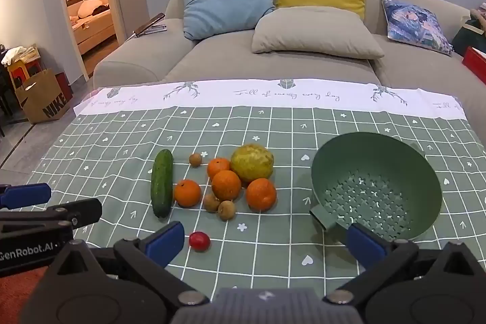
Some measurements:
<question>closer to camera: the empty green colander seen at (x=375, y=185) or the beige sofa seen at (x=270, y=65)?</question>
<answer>The empty green colander.</answer>
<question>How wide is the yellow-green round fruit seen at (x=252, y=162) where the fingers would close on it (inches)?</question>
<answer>2.8 in.</answer>
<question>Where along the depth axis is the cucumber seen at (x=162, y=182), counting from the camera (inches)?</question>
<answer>15.2 in.</answer>
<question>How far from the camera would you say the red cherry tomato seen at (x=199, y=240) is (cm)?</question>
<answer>32.8 cm.</answer>
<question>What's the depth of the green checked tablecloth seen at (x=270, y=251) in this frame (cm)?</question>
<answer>33.6 cm.</answer>
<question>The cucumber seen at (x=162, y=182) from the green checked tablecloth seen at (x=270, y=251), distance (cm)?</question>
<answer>20.3 cm.</answer>
